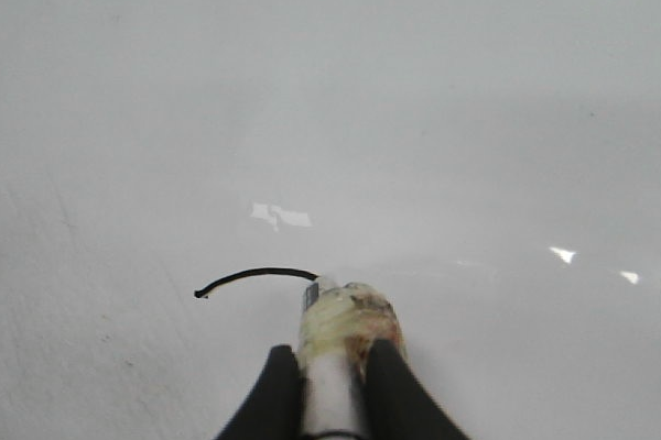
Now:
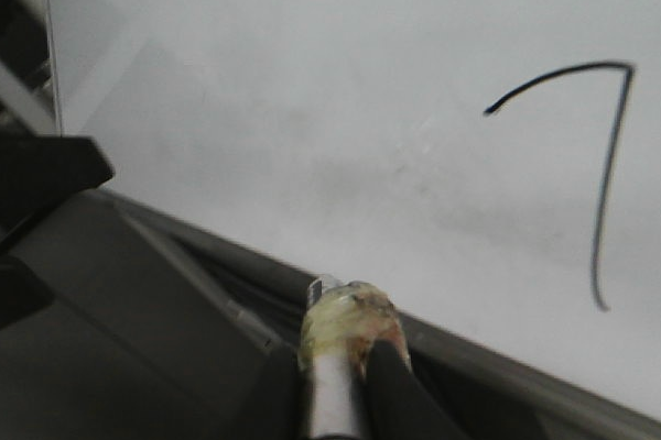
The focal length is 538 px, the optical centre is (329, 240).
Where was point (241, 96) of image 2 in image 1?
out of view
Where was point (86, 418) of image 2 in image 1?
out of view
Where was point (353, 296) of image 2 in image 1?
moved
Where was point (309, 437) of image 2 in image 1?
on the gripper
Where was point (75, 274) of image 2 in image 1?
out of view
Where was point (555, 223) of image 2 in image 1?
hidden
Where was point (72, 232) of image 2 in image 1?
out of view
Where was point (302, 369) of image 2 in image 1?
on the gripper
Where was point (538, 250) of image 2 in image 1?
out of view
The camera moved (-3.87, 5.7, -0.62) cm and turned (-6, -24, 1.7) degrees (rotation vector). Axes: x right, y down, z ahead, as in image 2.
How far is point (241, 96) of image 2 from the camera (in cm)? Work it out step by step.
Same point in image 1: out of view, so can't triangulate
Depth ≈ 39.9 cm
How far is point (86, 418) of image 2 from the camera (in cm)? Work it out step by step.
Same point in image 1: out of view, so can't triangulate
Depth ≈ 110.4 cm
